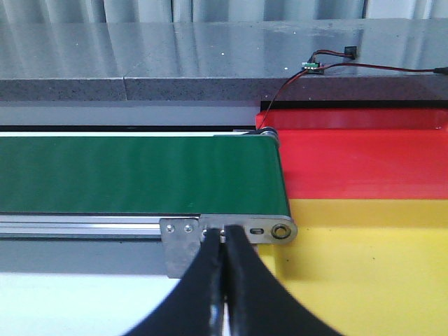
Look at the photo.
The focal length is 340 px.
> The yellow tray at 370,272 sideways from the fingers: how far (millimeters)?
right by 130
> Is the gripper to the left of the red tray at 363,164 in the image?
Yes
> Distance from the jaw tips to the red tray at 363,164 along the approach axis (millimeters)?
335
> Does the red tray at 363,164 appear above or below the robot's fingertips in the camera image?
Above
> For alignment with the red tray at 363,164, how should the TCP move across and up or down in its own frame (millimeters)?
right by 191, then down by 99
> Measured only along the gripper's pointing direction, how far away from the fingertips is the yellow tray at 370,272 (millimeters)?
154
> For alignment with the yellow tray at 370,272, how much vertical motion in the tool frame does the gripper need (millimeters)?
down by 131
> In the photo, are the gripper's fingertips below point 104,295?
No
